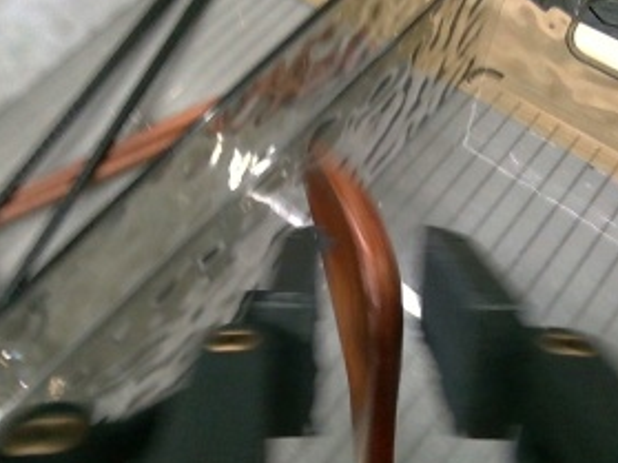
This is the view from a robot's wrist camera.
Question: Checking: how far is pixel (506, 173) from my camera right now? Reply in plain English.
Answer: The distance from the camera to pixel (506, 173) is 0.208 m.

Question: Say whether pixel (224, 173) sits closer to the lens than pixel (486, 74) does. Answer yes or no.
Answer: Yes

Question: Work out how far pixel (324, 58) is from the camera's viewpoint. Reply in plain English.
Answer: In this image, the depth of pixel (324, 58) is roughly 0.172 m.

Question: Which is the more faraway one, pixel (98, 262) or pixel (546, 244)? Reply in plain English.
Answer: As for pixel (98, 262) and pixel (546, 244), the farther away is pixel (546, 244).

